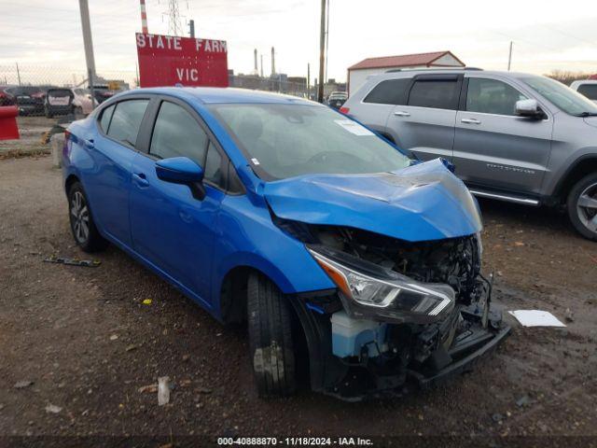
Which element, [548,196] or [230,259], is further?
[548,196]

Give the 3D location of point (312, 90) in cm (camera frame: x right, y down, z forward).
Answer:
(82, -812, 2895)

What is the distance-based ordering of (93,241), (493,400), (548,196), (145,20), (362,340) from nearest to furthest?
(362,340) → (493,400) → (93,241) → (548,196) → (145,20)

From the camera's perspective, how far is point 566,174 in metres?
5.39

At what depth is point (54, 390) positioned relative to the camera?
8.80ft

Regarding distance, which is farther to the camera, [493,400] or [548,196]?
[548,196]

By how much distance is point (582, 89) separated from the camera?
11.2 m

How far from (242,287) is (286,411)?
0.72 meters

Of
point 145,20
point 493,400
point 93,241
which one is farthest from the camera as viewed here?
point 145,20

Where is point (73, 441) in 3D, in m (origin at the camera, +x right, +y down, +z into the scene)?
(-1.09, 1.05, 2.31)

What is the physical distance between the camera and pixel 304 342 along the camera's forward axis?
2.56 m

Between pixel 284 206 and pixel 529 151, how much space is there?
430 cm

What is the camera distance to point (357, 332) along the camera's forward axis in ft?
7.19

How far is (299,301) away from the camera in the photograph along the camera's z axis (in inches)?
91.0

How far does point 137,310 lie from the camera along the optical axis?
3635mm

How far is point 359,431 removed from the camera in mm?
2393

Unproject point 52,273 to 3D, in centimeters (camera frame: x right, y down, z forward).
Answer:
(-222, 44, 431)

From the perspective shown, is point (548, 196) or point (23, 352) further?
point (548, 196)

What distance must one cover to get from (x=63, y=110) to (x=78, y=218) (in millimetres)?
19155

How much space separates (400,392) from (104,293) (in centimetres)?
261

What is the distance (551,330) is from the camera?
3418mm

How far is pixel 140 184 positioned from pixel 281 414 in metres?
1.90

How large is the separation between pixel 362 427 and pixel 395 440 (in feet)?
0.57
